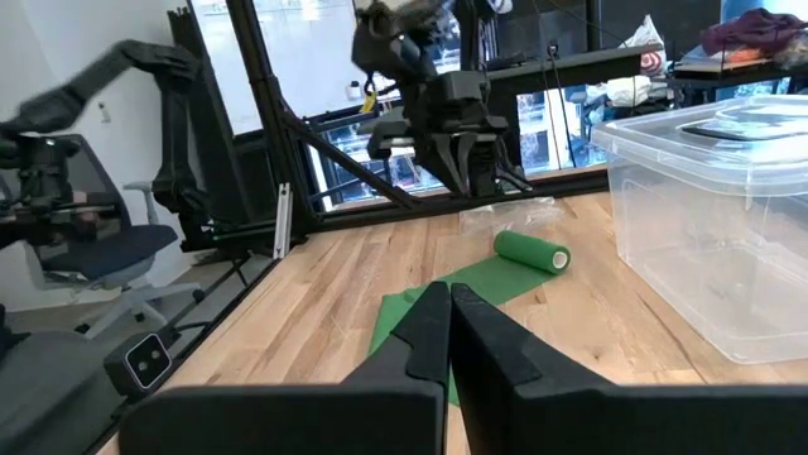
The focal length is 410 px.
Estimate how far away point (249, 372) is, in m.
0.413
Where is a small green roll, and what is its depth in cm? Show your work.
Position in the image: (530, 250)
Edge pixels: (495, 239), (568, 264)
Apparent size = sqrt((568 - 495)^2 + (264 - 239)^2) = 77 px
True size: about 10.0 cm
Distance from the camera = focal length * true size / apparent size = 410 * 10.0 / 77 = 53.2 cm
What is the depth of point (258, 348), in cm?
45.3
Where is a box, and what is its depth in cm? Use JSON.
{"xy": [720, 216], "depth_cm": 29.2}
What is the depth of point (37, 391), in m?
0.499
